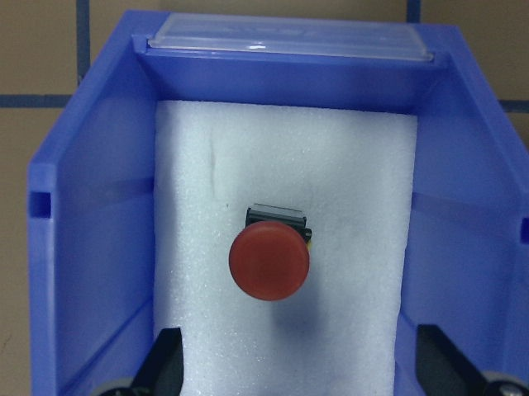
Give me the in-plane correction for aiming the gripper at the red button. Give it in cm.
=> 1 centimetre to the left, then 3 centimetres up
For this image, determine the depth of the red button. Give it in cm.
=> approximately 18 centimetres
